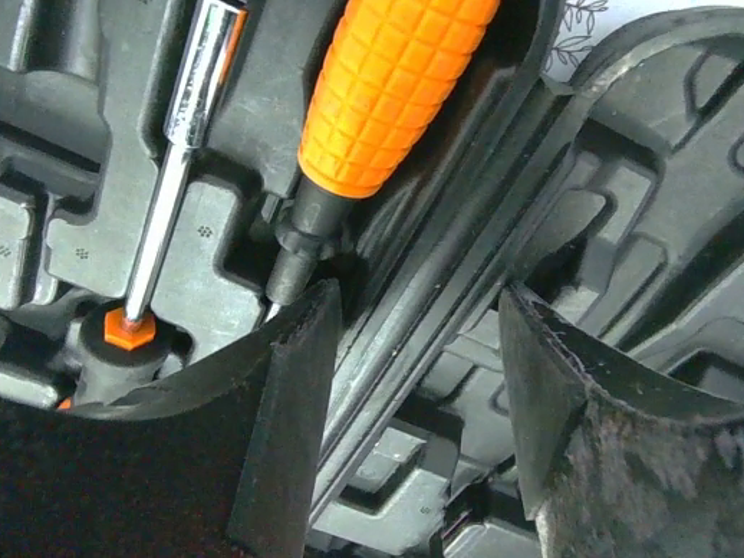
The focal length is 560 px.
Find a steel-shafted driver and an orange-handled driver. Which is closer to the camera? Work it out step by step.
Steel-shafted driver: pixel (187, 143), depth ≈ 12.4 cm
Orange-handled driver: pixel (400, 40), depth ≈ 10.4 cm
Depths: 10.4 < 12.4
Closer to the camera: orange-handled driver
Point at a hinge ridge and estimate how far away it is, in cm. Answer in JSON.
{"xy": [415, 296], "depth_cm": 14.1}
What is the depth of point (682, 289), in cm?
15.0
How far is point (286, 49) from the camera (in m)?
0.116
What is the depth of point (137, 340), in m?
0.157
